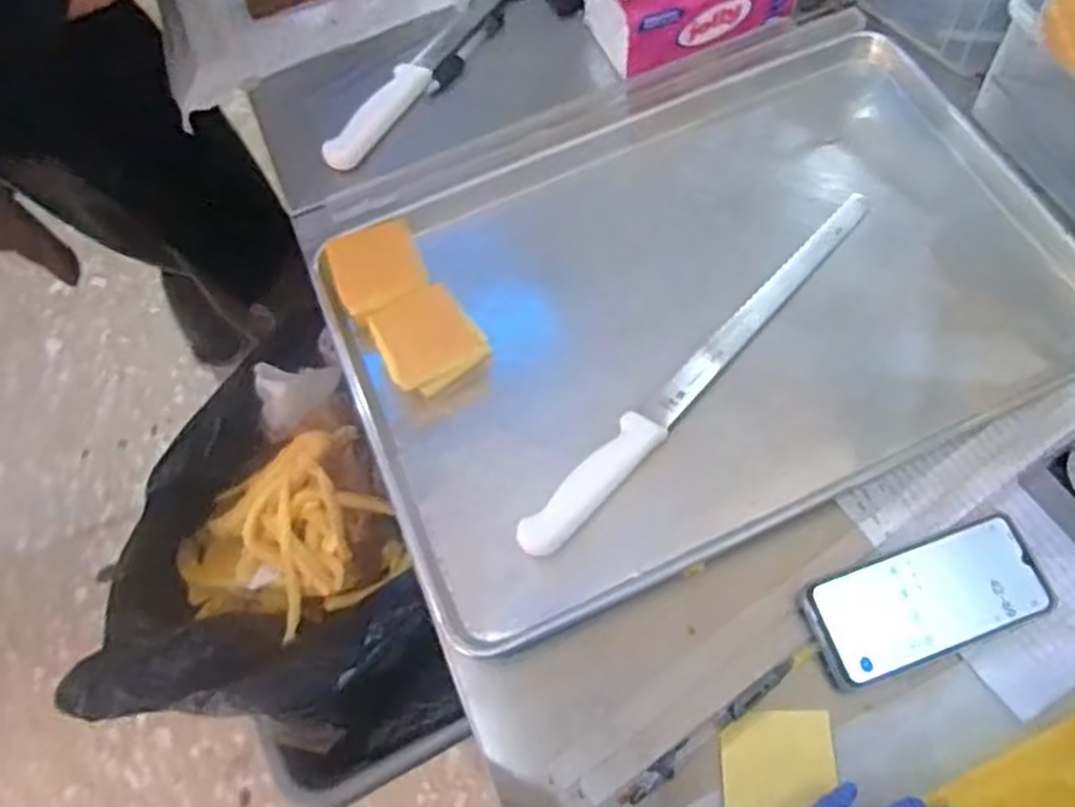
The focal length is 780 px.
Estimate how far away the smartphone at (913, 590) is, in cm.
55.8
